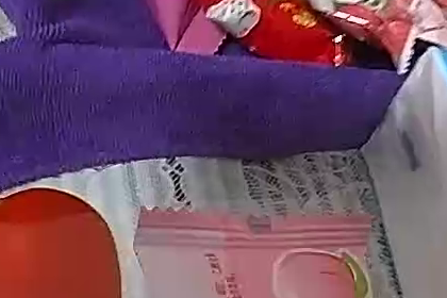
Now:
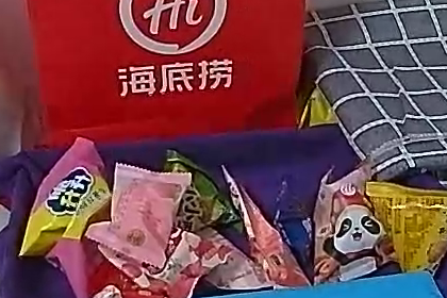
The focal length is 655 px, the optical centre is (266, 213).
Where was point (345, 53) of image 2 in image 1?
out of view
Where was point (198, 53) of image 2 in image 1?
out of view
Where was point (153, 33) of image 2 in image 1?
out of view
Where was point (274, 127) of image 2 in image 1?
out of view
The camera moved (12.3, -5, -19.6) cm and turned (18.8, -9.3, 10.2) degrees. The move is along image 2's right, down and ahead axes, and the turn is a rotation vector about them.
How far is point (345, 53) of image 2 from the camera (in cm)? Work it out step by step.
Match in image 1: out of view, so can't triangulate
Depth by eye ≈ 62.8 cm
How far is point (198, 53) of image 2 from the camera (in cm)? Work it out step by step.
Match in image 1: out of view, so can't triangulate
Depth by eye ≈ 52.8 cm
